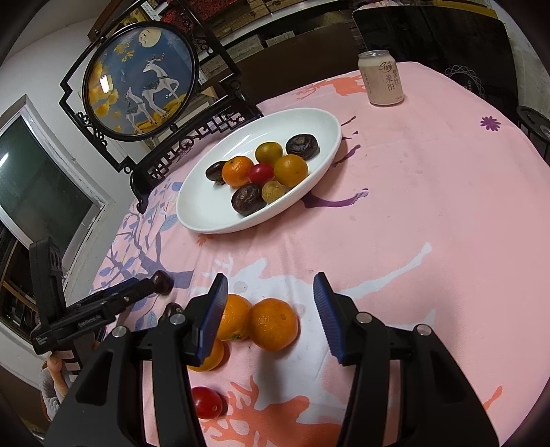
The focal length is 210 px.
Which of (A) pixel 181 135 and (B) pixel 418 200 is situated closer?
(B) pixel 418 200

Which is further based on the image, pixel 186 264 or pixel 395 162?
pixel 186 264

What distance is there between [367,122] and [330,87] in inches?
8.96

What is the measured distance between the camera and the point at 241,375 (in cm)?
13.8

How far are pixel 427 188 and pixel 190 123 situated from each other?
0.485m

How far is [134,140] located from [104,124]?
0.102 m

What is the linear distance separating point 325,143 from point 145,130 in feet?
1.400

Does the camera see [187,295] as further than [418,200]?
Yes

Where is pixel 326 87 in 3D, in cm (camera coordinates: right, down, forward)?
(13.0, -32.8, 41.6)

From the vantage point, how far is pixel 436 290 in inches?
4.25

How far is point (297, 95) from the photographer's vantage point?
0.453m

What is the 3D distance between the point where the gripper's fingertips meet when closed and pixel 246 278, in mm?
74

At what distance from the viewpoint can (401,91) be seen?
0.244 m

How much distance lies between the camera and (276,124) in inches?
13.40

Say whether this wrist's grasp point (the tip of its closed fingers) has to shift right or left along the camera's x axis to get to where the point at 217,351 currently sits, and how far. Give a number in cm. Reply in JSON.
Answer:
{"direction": "left", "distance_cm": 4.6}

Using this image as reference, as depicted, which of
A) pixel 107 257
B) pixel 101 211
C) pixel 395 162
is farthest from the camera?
pixel 101 211

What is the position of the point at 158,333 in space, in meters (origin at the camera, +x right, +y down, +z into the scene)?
(-0.044, 0.042, 0.065)

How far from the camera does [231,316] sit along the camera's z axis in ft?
0.461

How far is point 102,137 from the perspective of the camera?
1.250 feet

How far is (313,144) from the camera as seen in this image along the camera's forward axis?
0.243m

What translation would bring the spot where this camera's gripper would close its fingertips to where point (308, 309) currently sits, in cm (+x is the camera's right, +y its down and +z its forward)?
(2.6, 2.9, 2.2)

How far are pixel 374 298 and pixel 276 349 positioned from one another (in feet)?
0.254

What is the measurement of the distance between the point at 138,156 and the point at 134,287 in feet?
4.812

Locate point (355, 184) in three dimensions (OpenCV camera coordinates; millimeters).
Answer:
(86, -41, 203)

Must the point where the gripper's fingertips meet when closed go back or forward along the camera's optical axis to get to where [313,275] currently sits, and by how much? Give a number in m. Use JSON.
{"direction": "forward", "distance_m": 0.039}

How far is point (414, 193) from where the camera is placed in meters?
0.160

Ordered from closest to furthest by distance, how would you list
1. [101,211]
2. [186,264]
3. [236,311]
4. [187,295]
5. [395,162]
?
1. [236,311]
2. [395,162]
3. [187,295]
4. [186,264]
5. [101,211]
